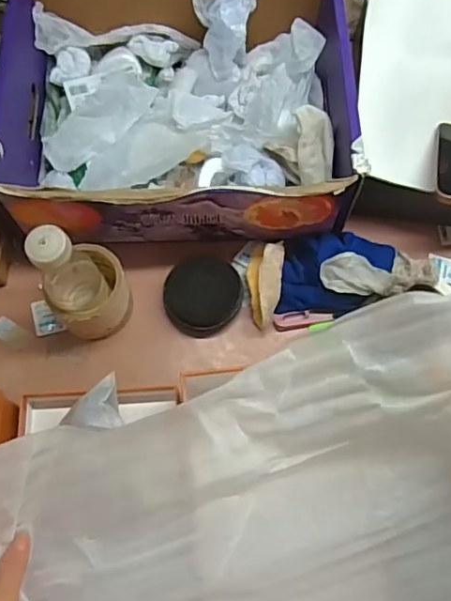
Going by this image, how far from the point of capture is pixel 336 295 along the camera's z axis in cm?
67.8

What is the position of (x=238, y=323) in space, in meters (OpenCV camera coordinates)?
(0.016, 0.028, 0.694)

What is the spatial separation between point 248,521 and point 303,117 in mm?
437

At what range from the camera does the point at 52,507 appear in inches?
19.68

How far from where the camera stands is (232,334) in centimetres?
68.9

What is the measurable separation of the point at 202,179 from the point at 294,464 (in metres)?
0.370

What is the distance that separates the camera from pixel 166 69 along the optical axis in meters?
0.767

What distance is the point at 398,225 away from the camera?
0.752 meters

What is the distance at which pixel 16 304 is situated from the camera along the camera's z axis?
0.708 meters

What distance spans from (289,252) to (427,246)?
0.601 ft

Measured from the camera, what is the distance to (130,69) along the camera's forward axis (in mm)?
750

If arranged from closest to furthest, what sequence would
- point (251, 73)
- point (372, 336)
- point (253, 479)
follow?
point (372, 336) < point (253, 479) < point (251, 73)

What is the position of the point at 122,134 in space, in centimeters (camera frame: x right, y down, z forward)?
(-13.6, -21.8, 75.4)

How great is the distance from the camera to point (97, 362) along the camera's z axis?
69.0cm

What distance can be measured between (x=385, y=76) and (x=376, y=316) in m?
0.467

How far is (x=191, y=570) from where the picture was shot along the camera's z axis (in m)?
0.485

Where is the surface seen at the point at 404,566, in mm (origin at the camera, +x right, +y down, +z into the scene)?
(140, 208, 451)

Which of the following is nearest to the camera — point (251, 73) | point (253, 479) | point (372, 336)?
point (372, 336)

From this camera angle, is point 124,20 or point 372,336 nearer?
point 372,336

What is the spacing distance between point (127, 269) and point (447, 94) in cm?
47.1

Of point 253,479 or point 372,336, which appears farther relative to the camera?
point 253,479

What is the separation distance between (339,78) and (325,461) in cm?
43.3

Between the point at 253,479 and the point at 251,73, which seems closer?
the point at 253,479
